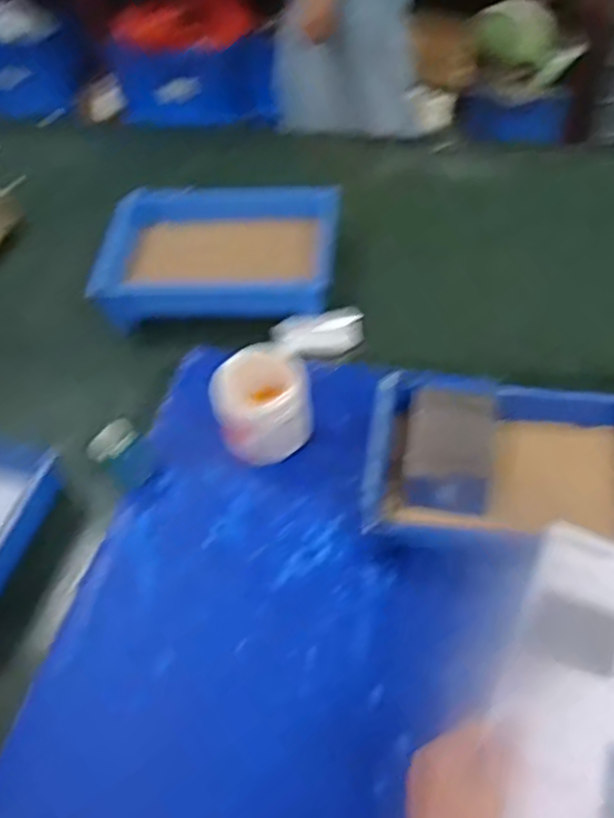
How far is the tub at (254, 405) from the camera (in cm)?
82.1
